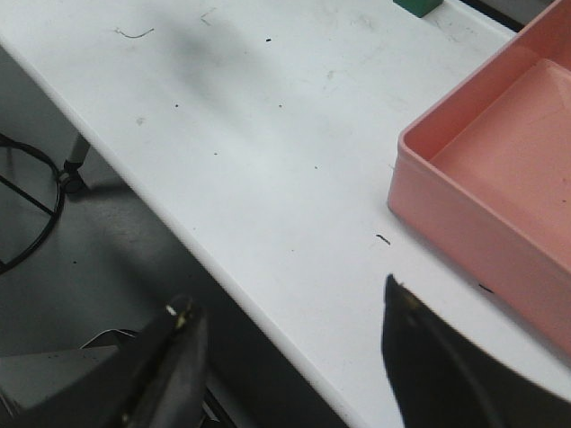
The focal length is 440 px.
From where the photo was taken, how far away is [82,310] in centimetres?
112.8

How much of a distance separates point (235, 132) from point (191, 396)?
0.401 m

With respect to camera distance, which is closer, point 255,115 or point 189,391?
point 189,391

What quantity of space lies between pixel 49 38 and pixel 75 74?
0.075 m

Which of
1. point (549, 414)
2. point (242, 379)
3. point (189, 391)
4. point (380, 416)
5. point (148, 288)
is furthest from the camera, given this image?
point (148, 288)

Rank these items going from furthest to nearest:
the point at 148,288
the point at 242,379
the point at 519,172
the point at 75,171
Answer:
the point at 75,171 → the point at 148,288 → the point at 242,379 → the point at 519,172

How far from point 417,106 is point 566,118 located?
0.159 meters

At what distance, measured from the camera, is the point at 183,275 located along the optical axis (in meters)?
1.174

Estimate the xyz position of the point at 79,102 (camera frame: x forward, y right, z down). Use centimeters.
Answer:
(49.5, -23.0, -12.4)

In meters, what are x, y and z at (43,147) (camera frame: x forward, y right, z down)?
(1.341, -0.730, -0.200)

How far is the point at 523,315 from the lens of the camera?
38.4cm

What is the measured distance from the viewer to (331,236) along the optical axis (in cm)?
42.4

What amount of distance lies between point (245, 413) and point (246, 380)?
0.224 feet

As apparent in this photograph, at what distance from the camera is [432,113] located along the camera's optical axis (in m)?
0.372

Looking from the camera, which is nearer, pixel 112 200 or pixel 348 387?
pixel 348 387

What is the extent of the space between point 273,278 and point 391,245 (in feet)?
0.380

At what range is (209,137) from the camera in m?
0.477

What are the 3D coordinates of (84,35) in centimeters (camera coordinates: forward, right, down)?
(54.6, -24.8, -22.1)

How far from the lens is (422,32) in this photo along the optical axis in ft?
1.832

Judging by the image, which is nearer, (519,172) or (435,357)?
(435,357)

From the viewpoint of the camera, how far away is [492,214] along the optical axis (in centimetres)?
32.1

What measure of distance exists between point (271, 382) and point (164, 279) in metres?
0.381

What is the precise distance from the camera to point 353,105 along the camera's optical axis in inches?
19.79
